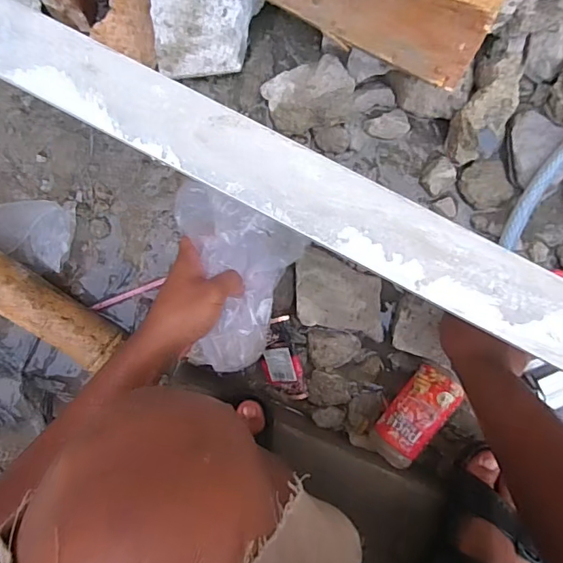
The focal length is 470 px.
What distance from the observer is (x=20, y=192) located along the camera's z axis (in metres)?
0.602

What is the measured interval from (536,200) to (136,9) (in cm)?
51.0

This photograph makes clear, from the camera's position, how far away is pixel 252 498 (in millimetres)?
186

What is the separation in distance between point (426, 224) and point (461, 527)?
1.200ft

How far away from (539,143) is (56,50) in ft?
1.648

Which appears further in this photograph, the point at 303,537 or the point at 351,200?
the point at 351,200

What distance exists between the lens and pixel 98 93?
0.987 ft

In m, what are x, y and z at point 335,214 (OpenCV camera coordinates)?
(0.034, -0.043, 0.306)

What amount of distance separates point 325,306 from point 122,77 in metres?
0.348

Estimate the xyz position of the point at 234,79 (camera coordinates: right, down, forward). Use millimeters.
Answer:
(-59, -246, 569)

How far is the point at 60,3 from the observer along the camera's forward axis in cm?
51.5

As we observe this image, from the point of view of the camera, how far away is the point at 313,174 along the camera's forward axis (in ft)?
0.995

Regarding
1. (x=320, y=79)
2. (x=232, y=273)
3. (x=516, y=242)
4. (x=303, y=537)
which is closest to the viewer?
(x=303, y=537)

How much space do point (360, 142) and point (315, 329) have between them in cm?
22.9

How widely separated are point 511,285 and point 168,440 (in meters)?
0.232

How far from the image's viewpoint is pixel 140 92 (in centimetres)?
30.1

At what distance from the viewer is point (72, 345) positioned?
0.558m

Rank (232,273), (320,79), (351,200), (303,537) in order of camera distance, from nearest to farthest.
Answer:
(303,537) < (351,200) < (232,273) < (320,79)

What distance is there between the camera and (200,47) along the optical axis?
510 millimetres

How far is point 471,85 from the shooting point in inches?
21.22

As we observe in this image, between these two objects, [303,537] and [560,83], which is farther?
[560,83]

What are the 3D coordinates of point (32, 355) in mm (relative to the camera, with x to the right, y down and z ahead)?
(-344, 103, 619)

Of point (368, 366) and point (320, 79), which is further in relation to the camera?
point (368, 366)
